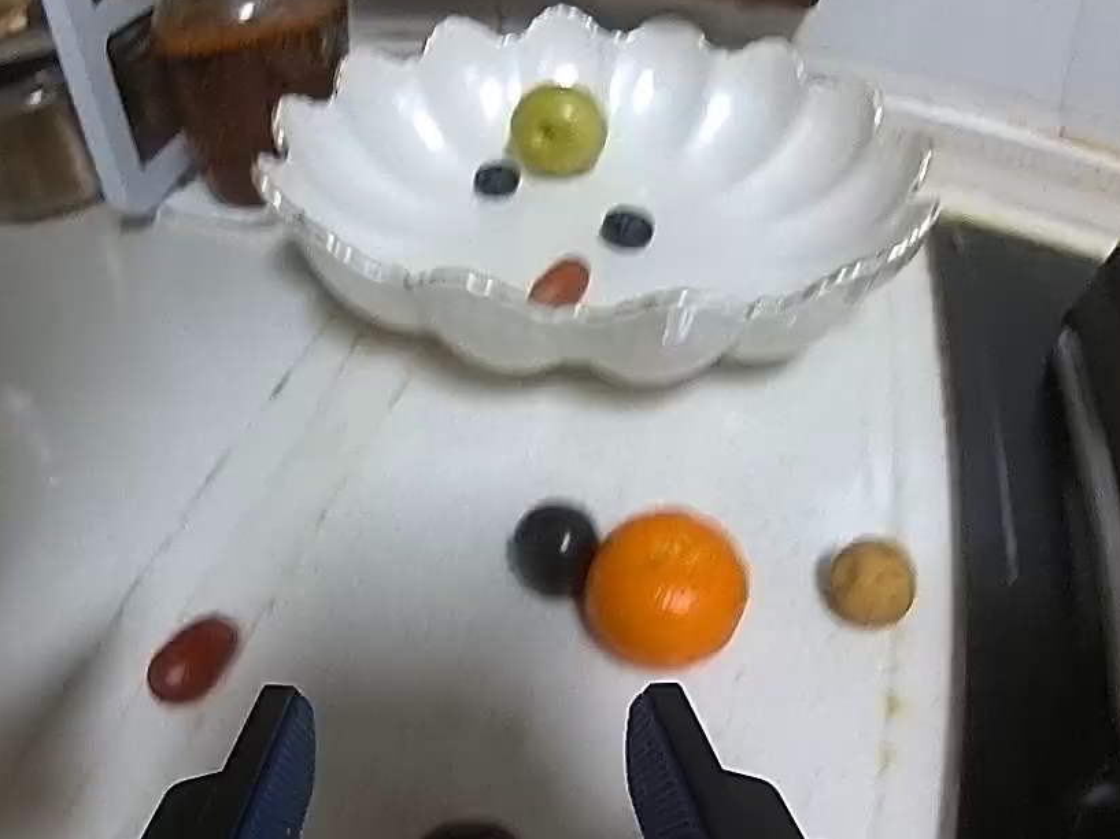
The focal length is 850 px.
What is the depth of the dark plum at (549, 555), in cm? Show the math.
True size ≈ 2.9 cm
Endpoints: (537, 595), (566, 502)
Size in the image = √((566 - 537)² + (595 - 502)²) = 97 px
Distance = focal length × true size / size in the image = 850 × 2.9 / 97 = 25.4 cm
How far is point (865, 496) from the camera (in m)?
0.265
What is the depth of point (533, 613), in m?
0.247
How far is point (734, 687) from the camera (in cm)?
22.4
